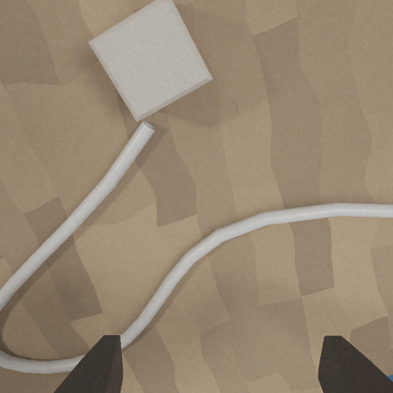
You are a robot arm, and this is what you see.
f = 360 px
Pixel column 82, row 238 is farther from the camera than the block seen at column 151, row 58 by fifty-four millimetres.
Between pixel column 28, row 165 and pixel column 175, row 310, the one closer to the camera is pixel column 28, row 165.
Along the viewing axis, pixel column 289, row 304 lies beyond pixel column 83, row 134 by thirty-six millimetres.
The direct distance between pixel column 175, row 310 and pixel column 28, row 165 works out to ninety-two millimetres.
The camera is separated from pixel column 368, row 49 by one hundred twenty-nine millimetres.
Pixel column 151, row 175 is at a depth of one hundred forty-six millimetres.
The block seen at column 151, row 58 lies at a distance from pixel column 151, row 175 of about fifty-four millimetres.
